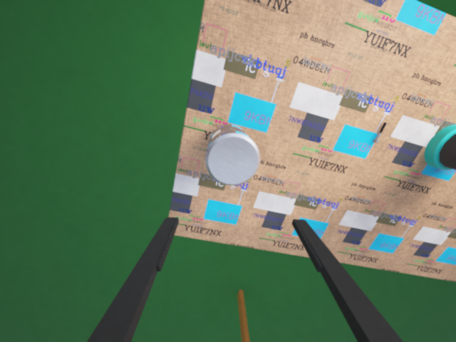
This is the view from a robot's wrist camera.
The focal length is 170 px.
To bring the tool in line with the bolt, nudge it right.
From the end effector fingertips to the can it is 11.8 centimetres.
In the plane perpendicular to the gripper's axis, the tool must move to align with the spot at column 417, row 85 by 33.8 centimetres right and 10.0 centimetres up.
